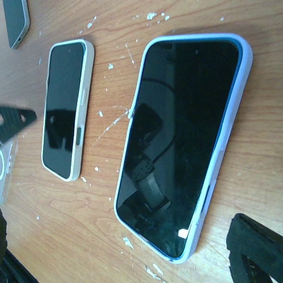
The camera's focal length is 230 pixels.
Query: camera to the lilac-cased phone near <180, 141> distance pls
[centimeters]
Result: About 15.3cm.
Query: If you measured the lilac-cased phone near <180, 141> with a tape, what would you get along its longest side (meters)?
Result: About 0.151m.
